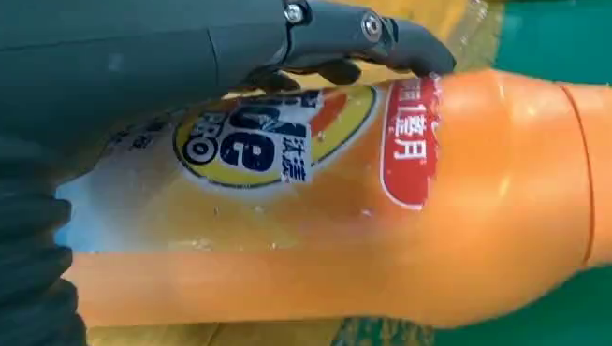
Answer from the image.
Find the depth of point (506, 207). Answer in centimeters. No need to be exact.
about 13 cm
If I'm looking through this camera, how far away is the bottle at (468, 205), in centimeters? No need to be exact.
about 14 cm
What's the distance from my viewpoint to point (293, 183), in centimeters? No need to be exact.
about 15 cm
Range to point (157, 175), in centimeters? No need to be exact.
about 17 cm
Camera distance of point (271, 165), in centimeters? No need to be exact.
about 16 cm
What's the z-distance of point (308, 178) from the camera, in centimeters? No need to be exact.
about 15 cm
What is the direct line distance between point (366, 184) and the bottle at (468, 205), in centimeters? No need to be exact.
about 4 cm
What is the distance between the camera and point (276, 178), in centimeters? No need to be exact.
about 15 cm
